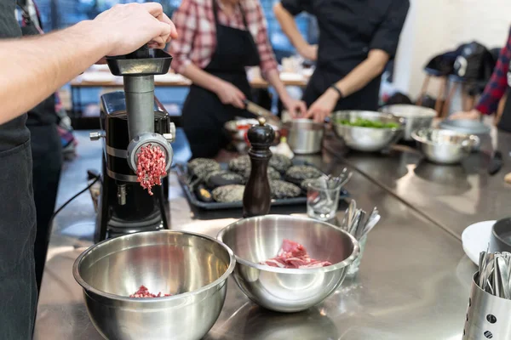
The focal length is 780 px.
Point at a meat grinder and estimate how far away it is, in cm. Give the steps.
Pixel: (124, 144)
Endpoints: (126, 233), (141, 48)
Apparent size = sqrt((141 - 126)^2 + (233 - 48)^2) = 186 px
Physical size ≈ 35.9 cm
Distance from the camera = focal length * physical size / apparent size = 780 * 35.9 / 186 = 150.5 cm
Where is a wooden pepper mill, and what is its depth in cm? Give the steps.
Pixel: (258, 171)
Endpoints: (255, 215), (262, 118)
Apparent size = sqrt((262 - 255)^2 + (215 - 118)^2) = 97 px
Physical size ≈ 22.1 cm
Distance from the camera = focal length * physical size / apparent size = 780 * 22.1 / 97 = 177.7 cm
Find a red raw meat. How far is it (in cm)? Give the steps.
Pixel: (294, 257)
Endpoints: (261, 262), (331, 263)
Apparent size = sqrt((331 - 261)^2 + (263 - 262)^2) = 70 px
Physical size ≈ 13.9 cm
Distance from the camera = focal length * physical size / apparent size = 780 * 13.9 / 70 = 154.9 cm
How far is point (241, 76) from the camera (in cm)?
335.0
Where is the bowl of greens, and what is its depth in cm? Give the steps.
Pixel: (367, 129)
Endpoints: (332, 125), (401, 133)
Apparent size = sqrt((401 - 332)^2 + (133 - 125)^2) = 69 px
Physical size ≈ 23.4 cm
Distance from the camera = focal length * physical size / apparent size = 780 * 23.4 / 69 = 264.5 cm
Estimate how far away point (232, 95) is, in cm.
302.4
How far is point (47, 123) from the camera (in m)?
2.473
